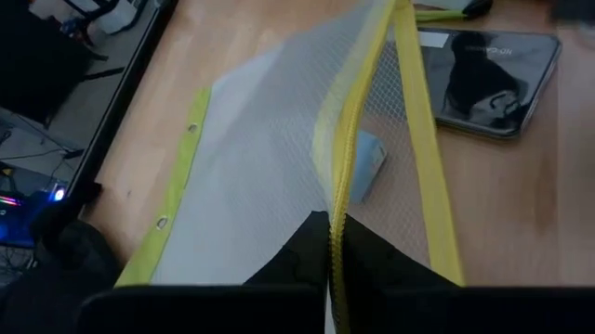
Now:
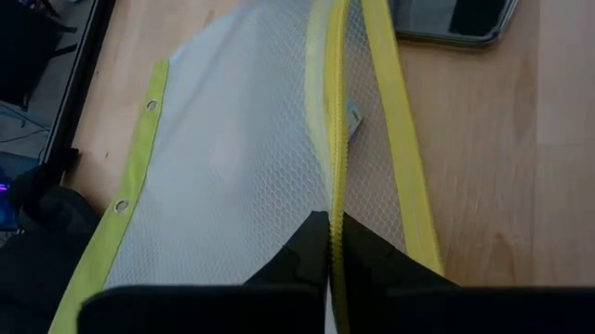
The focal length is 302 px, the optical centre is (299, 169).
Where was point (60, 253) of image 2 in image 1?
[74, 292]
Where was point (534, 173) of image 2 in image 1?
[557, 270]
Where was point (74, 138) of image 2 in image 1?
[99, 172]
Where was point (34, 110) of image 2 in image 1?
[55, 130]
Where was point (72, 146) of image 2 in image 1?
[96, 180]
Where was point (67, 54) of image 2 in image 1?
[99, 79]
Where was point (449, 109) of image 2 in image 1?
[472, 194]
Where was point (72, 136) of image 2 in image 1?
[97, 170]
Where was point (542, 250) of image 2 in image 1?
out of view
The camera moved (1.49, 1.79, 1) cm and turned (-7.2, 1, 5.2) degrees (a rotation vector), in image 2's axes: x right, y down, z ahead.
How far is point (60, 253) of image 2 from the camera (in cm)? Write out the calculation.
Match in image 1: (74, 292)
Lens distortion: small
With the camera's turn undone = (74, 292) rotated by (7.2, -1, -5.2) degrees = (86, 270)
Shift in x = 86 - 60 = 26 px
Pixels from centre = 86 - 299 = -213 px
Depth = (focal length * move right - pixels from centre * move ahead) / shift = (302 * 1.49 - (-213) * 1) / 26 = (449.98 - (-213)) / 26 = 662.98 / 26 = 25.5 cm
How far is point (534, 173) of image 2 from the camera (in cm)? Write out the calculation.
Match in image 1: (557, 270)
Lens distortion: small
With the camera's turn undone = (557, 270) rotated by (7.2, -1, -5.2) degrees = (547, 206)
Shift in y = 206 - 173 = 33 px
Pixels from centre = 206 - 169 = 37 px
Depth = (focal length * move down - pixels from centre * move ahead) / shift = (302 * 1.79 - 37 * 1) / 33 = (540.58 - 37) / 33 = 503.58 / 33 = 15.3 cm
